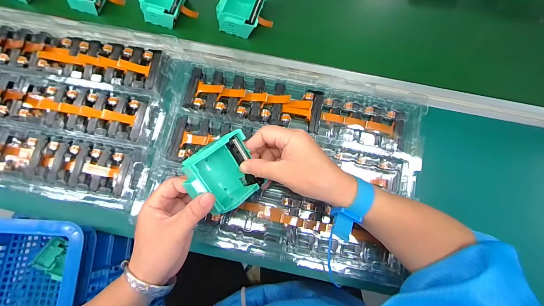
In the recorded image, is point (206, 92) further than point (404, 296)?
Yes

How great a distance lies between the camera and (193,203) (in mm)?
273

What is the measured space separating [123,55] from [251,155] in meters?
0.280

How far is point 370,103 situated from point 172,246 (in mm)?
339

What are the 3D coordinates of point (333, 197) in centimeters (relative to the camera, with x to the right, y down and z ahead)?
(6.4, 4.7, 27.9)

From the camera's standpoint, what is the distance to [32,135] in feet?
1.304

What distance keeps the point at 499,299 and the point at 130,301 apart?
1.127 feet

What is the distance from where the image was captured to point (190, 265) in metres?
0.582

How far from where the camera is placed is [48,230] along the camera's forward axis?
354 millimetres

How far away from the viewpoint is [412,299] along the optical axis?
27.1cm

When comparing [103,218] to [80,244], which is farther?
[103,218]

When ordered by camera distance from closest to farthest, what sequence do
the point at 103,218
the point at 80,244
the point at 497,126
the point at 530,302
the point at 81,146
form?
the point at 530,302 → the point at 80,244 → the point at 81,146 → the point at 103,218 → the point at 497,126

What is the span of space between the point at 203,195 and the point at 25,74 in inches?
15.27

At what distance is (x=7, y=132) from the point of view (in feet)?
1.316

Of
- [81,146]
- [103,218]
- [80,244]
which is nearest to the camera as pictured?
[80,244]

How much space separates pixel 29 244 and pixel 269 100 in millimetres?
831

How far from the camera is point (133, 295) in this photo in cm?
27.2

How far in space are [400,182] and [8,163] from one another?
0.578 metres

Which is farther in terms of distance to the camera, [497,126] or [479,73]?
[479,73]

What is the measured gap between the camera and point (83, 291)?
0.361 m

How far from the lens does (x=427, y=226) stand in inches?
11.34

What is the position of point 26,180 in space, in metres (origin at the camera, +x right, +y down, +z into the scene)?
(-0.356, 0.040, 0.384)

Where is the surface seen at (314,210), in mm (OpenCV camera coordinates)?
(63, 83, 388)
